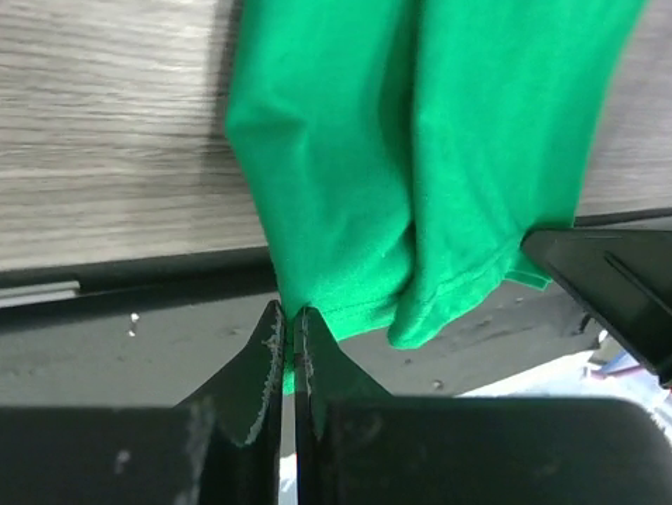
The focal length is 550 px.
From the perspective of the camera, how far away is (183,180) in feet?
0.529

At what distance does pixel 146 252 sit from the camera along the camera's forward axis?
0.166m

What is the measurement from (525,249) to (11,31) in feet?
0.739

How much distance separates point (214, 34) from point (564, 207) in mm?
193

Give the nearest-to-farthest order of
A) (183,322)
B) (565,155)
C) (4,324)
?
(4,324) < (183,322) < (565,155)

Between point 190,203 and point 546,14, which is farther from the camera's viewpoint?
point 546,14

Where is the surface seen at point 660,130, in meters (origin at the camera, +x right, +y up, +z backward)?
(0.181, 0.068, -0.316)

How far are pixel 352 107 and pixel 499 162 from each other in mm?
85

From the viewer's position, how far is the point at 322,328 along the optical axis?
12.9 cm

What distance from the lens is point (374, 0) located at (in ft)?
0.547

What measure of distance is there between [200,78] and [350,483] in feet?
0.435

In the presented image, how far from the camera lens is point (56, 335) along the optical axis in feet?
0.535

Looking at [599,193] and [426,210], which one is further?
[599,193]

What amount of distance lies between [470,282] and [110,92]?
0.169m

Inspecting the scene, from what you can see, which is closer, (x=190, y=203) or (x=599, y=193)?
(x=190, y=203)

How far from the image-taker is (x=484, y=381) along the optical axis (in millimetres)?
362

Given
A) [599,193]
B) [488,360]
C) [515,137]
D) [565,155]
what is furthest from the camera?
[488,360]

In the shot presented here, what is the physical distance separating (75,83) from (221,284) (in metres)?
0.085

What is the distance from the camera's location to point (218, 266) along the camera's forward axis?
0.625ft

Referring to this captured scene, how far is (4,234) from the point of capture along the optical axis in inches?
5.47

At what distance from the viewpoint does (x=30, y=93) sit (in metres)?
0.125

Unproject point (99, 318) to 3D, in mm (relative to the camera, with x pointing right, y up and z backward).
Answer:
(-75, -21, -170)

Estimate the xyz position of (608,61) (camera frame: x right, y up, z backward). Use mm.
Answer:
(118, 83, -244)
